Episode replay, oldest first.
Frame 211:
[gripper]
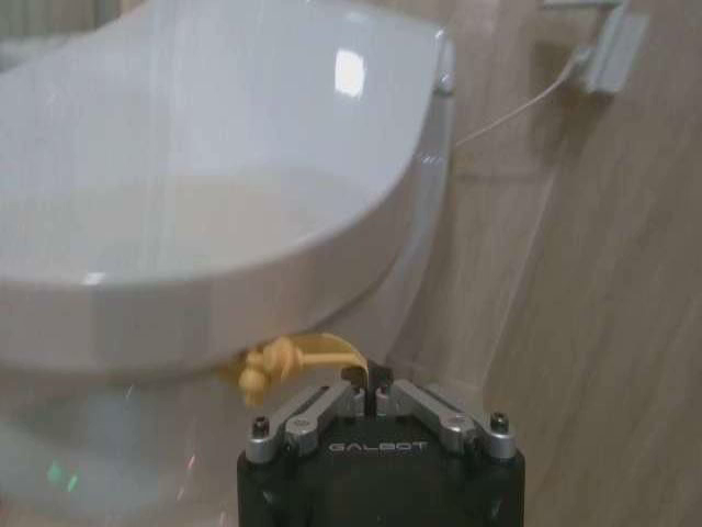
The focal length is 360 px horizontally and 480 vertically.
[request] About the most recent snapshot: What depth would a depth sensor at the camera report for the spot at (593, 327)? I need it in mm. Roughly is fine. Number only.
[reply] 480
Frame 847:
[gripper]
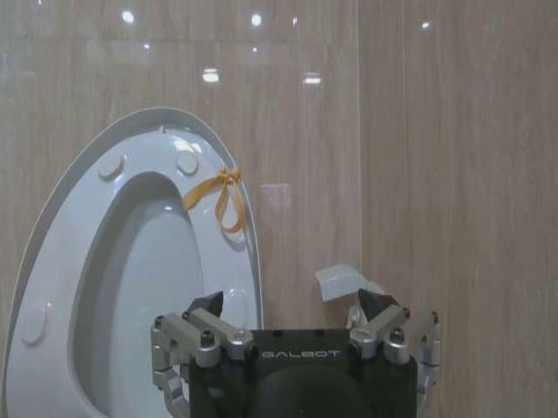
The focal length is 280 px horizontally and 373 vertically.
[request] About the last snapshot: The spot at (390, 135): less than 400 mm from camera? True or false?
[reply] false
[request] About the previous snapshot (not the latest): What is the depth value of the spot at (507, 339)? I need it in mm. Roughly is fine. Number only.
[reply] 760
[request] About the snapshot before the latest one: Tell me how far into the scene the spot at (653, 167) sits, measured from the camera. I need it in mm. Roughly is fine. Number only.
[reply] 434
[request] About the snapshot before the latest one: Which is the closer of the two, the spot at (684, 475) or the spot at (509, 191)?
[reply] spot at (684, 475)
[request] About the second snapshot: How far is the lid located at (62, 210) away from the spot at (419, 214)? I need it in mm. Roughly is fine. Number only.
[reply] 616
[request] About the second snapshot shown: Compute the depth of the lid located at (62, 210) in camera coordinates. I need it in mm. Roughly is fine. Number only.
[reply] 468
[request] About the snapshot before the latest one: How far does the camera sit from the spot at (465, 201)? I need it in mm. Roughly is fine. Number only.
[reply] 732
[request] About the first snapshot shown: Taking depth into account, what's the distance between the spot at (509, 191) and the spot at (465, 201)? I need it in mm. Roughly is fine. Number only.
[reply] 85
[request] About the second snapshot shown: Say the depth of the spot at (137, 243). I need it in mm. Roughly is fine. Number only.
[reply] 512
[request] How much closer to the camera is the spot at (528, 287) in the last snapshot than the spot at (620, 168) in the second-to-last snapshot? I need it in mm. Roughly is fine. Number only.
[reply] 207
